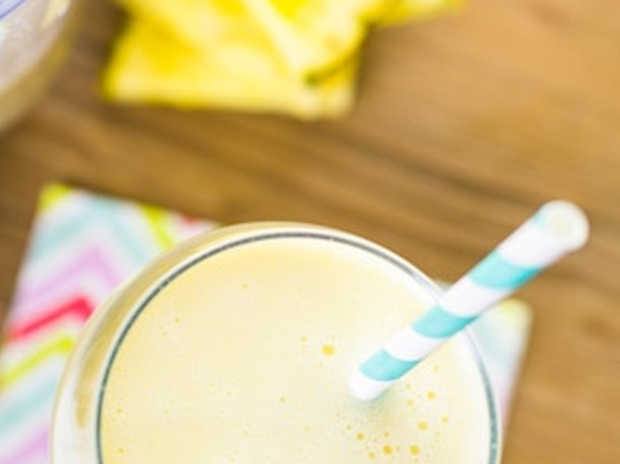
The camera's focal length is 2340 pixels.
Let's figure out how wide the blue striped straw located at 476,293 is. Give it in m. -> Side to side, the width of the blue striped straw located at 476,293 is about 0.007 m.
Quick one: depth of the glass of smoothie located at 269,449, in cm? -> The glass of smoothie located at 269,449 sits 45.6 cm from the camera.
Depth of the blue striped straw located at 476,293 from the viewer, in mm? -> The camera sees the blue striped straw located at 476,293 at a depth of 398 mm.
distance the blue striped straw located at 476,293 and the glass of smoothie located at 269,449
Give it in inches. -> The distance of the blue striped straw located at 476,293 from the glass of smoothie located at 269,449 is about 2.9 in.
